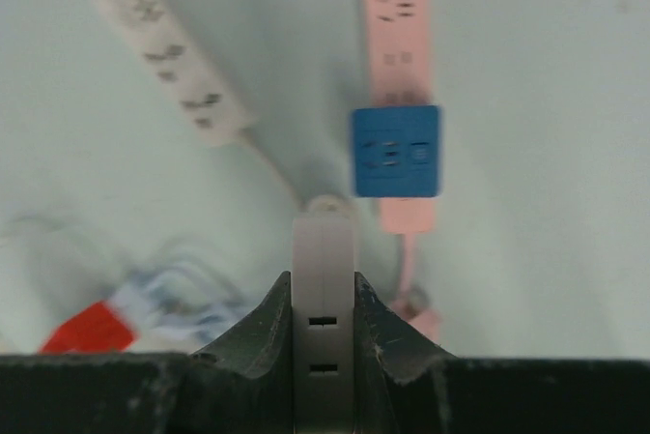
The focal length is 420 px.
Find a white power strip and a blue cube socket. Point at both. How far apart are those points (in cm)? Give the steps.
White power strip: at (158, 55), depth ≈ 34.6 cm
Blue cube socket: at (395, 130), depth ≈ 26.6 cm
Gap in the image plane ≈ 20.3 cm
Depth gap = 34.6 − 26.6 = 8.0 cm
Total distance = √(gap in the image plane² + depth gap²) = √(20.3² + 8.0²) = 21.8 cm
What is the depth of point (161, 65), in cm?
34.8
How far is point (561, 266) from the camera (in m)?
0.354
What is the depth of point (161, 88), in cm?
35.5
